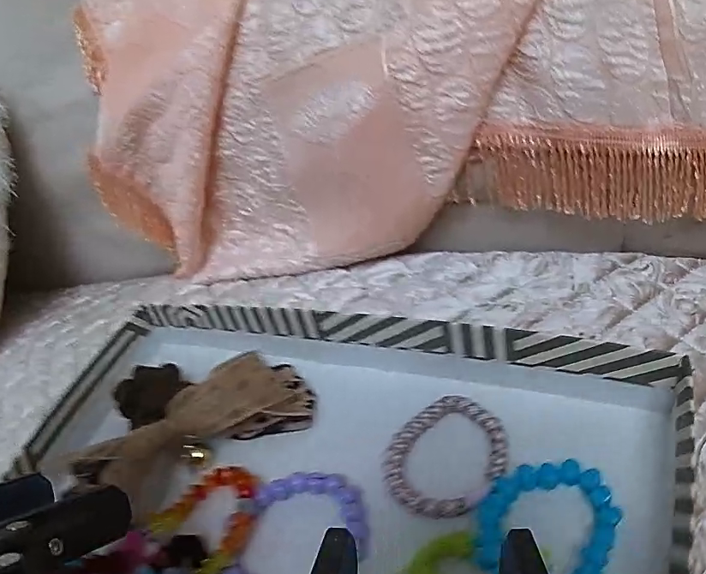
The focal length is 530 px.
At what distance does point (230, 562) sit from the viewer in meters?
0.200

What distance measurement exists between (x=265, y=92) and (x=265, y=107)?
0.011m

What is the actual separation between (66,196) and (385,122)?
389 millimetres

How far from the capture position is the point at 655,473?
179 mm

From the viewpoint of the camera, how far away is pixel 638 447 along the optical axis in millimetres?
193

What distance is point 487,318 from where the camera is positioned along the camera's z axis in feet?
0.966

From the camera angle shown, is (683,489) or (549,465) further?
(549,465)

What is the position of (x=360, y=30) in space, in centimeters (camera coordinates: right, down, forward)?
(0.0, -16.0, 29.9)

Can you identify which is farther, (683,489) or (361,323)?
(361,323)

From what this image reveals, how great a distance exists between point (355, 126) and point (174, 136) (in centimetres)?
14.6

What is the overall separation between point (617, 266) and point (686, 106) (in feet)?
0.374

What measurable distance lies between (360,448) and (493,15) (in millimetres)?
234

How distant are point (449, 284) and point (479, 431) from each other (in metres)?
0.130

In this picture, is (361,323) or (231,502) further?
(361,323)

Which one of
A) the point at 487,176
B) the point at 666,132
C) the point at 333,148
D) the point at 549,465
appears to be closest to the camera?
the point at 549,465

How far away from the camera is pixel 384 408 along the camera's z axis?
9.93 inches

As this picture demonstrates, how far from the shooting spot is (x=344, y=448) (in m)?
0.239

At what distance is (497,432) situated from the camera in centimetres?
22.1

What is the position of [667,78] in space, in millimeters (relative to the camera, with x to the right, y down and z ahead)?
(160, -124, 235)

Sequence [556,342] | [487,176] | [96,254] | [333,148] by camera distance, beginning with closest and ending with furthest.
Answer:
[556,342], [487,176], [333,148], [96,254]

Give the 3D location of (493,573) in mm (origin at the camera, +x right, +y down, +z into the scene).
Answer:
(50, 103, 167)

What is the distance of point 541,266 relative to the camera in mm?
324

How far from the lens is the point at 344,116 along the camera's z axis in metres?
0.320
